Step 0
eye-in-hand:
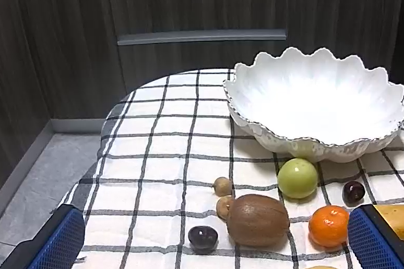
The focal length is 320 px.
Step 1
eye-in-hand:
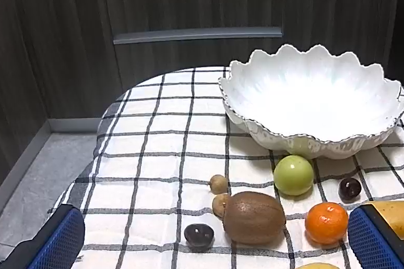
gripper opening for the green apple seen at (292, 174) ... 5 cm
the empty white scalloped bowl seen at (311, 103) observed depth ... 54 cm
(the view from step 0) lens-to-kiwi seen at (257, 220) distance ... 29 cm
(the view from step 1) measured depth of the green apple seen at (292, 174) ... 35 cm
